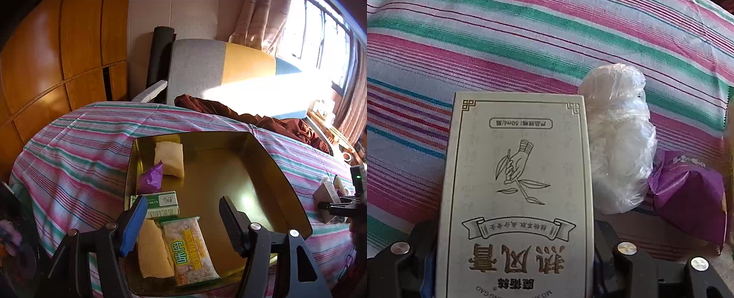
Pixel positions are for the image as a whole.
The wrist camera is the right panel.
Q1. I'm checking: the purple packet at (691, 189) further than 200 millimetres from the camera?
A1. No

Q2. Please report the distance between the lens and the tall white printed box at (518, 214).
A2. The camera is separated from the tall white printed box at (518, 214) by 87 millimetres.

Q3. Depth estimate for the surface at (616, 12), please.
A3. From the viewpoint of this photo, the surface at (616, 12) is 202 millimetres away.

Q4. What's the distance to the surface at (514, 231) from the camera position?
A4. The surface at (514, 231) has a depth from the camera of 85 millimetres.

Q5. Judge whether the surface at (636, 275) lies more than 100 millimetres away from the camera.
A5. No

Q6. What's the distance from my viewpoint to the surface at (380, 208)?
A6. From where the picture was taken, the surface at (380, 208) is about 114 millimetres away.

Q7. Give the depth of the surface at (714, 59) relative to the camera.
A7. The surface at (714, 59) has a depth from the camera of 209 millimetres.

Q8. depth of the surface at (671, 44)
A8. The camera is separated from the surface at (671, 44) by 202 millimetres.

